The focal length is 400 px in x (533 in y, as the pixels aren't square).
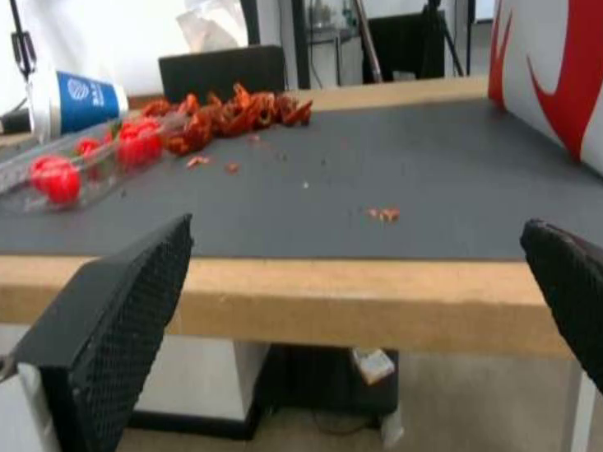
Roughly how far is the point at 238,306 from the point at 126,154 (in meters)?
0.25

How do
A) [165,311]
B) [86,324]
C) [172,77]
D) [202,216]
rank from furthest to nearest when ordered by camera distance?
[172,77] > [202,216] > [165,311] > [86,324]

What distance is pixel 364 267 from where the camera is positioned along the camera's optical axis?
20.9 centimetres

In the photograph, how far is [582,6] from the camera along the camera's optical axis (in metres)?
0.26

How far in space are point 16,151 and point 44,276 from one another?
0.48 m

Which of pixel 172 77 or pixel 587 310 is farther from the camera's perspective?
pixel 172 77

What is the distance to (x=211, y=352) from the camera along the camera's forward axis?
44.53 inches

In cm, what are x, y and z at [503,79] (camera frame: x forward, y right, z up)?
(42.5, 22.3, 12.1)

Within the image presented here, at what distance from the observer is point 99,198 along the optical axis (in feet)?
1.19

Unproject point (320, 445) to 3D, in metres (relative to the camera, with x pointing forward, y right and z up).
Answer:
(1.129, 0.054, -0.459)

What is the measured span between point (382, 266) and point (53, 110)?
1.853ft

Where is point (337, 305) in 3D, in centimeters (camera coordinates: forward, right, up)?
(19.2, 1.7, -2.8)

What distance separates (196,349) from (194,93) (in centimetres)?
58.0

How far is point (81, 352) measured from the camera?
0.07 metres

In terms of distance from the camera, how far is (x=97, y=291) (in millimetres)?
85

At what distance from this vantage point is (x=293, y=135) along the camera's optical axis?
48.7cm

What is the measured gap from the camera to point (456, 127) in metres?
0.42

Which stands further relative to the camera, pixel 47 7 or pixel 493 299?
pixel 47 7

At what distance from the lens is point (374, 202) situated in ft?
0.91

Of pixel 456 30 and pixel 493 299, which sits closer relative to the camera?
pixel 493 299

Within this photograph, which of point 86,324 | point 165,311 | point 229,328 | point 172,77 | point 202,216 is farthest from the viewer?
point 172,77

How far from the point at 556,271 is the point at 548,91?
0.874 feet

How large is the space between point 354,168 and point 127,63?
729 mm
